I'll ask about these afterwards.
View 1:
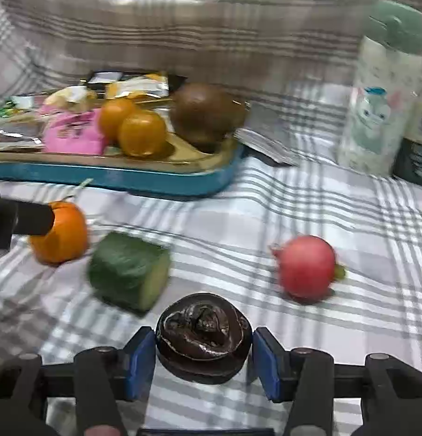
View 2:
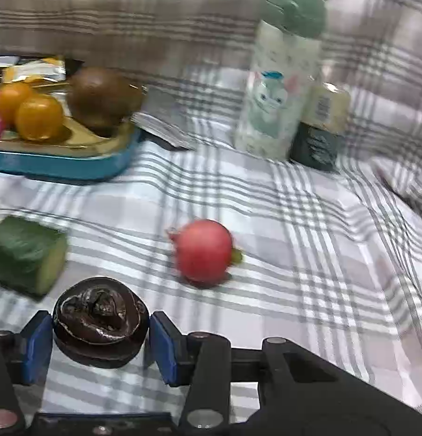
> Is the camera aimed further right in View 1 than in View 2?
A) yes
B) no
B) no
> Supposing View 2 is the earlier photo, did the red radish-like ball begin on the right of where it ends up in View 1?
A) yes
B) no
B) no
